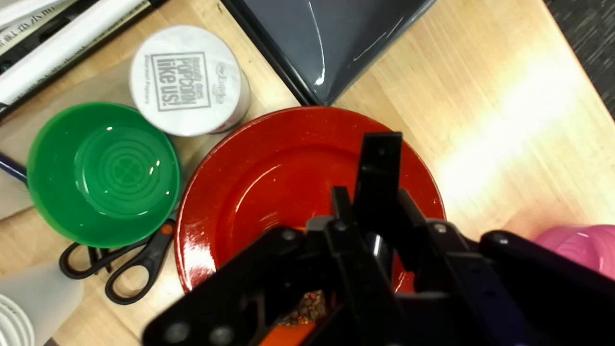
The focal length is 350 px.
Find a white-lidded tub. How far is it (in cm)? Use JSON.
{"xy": [187, 81], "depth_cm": 25.2}
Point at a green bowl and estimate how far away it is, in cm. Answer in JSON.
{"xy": [103, 175], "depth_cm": 32.4}
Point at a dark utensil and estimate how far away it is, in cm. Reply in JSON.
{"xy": [382, 156], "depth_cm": 15.6}
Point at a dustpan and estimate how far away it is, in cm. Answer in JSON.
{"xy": [331, 38], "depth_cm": 33.3}
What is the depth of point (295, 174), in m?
0.345
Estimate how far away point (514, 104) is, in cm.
36.0
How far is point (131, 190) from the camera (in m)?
0.328
